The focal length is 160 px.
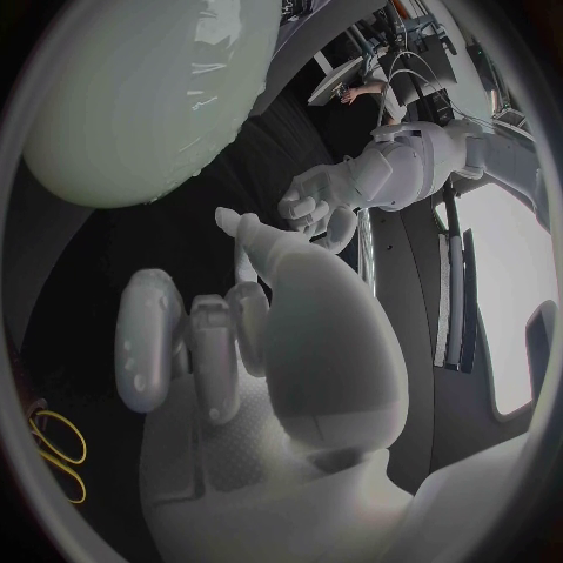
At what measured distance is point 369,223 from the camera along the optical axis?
2.33 meters

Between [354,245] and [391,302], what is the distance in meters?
0.90

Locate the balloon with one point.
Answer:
(140, 94)

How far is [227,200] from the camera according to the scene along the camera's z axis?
2.305 ft

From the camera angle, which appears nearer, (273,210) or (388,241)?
(273,210)

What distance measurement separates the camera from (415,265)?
1.38 metres

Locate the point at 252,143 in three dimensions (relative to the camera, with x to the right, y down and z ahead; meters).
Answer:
(-0.193, -0.742, 0.904)

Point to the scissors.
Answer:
(58,450)

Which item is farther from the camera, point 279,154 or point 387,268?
point 387,268

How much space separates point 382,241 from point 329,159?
1.28 m

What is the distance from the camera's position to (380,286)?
1.65 meters

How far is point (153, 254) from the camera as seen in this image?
1.409 feet

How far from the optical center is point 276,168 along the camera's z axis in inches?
41.84

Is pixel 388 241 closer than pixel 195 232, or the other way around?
pixel 195 232

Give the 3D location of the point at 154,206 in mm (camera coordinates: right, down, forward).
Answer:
(-463, -221, 442)

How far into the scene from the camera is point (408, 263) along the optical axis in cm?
146.0

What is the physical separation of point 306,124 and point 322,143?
1.392 feet

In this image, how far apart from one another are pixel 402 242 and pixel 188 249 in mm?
2212

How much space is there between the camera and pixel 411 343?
1073mm
